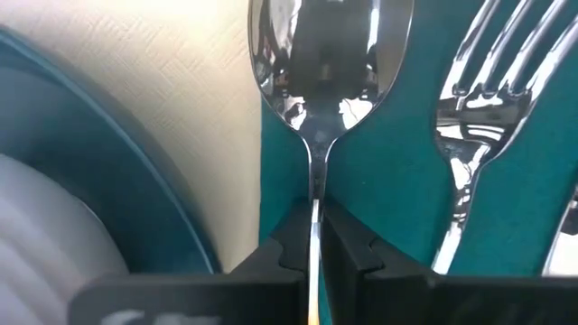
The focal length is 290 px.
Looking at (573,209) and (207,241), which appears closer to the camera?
(573,209)

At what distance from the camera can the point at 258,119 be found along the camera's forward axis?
3.79 inches

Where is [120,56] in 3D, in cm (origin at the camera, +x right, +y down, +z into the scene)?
(-5.6, -3.5, 9.6)

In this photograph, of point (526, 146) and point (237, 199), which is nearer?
point (526, 146)

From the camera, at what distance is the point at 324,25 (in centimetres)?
8.2

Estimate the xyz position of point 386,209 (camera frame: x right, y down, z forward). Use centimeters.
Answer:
(3.4, 1.7, 10.1)

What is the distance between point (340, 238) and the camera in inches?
2.81

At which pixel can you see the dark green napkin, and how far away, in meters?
(388, 171), 0.096 meters

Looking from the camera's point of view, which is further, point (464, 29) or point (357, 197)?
point (357, 197)

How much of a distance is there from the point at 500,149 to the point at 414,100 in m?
0.030

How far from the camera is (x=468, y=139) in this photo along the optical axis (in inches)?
3.47

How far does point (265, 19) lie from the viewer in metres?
0.084

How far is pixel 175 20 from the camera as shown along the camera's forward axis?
0.089m

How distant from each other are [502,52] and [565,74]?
0.68 inches

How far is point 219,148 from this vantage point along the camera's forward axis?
4.04 inches

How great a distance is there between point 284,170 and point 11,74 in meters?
0.100

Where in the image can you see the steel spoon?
(318, 81)

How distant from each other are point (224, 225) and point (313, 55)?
71 millimetres

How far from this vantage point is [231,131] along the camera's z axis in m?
0.099
